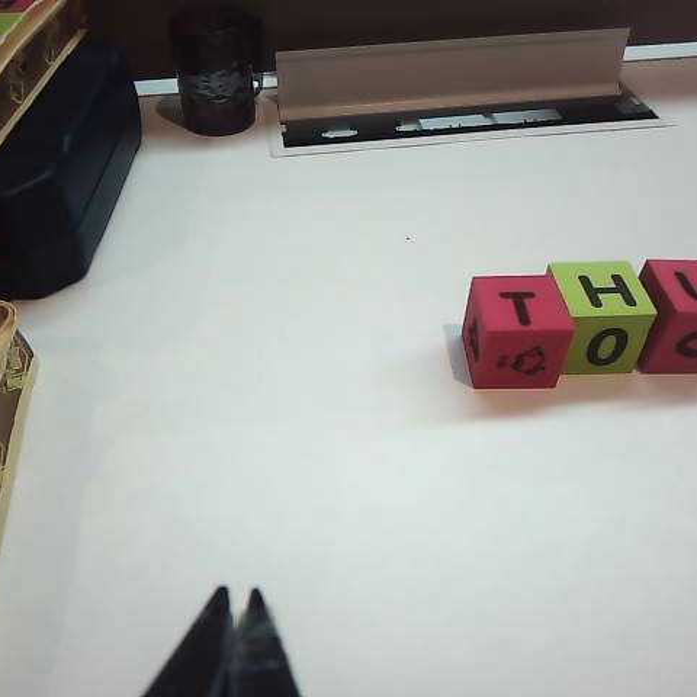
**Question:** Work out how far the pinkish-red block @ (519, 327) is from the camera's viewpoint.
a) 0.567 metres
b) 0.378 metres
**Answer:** b)

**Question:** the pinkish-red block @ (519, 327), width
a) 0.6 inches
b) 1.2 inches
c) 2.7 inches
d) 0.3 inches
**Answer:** c)

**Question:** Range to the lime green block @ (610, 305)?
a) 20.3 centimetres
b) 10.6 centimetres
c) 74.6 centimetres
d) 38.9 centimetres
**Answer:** d)

